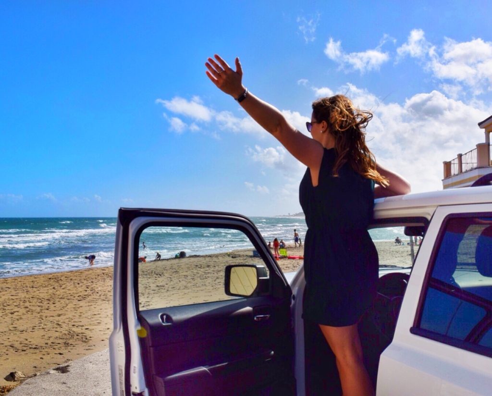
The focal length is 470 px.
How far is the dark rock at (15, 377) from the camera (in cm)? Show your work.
Edge pixels: (4, 377), (26, 376)
Physical size ≈ 29.6 cm
Size in pixels = √((26 − 4)² + (377 − 376)²) = 22 px
Depth = focal length × physical size / size in pixels = 470 × 29.6 / 22 = 632.4 cm
